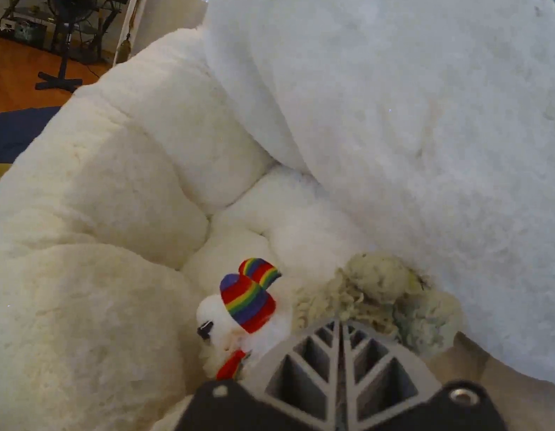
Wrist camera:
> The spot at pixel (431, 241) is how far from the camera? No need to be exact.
I'd say 133 millimetres.
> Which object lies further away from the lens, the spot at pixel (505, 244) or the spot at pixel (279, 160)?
The spot at pixel (279, 160) is further.
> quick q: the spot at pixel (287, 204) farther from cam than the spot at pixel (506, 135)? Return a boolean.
True
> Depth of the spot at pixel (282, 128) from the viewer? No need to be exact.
Roughly 305 millimetres.
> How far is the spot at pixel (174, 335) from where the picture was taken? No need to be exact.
About 200 millimetres from the camera.
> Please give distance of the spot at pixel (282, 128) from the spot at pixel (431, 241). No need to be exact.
They're about 202 millimetres apart.
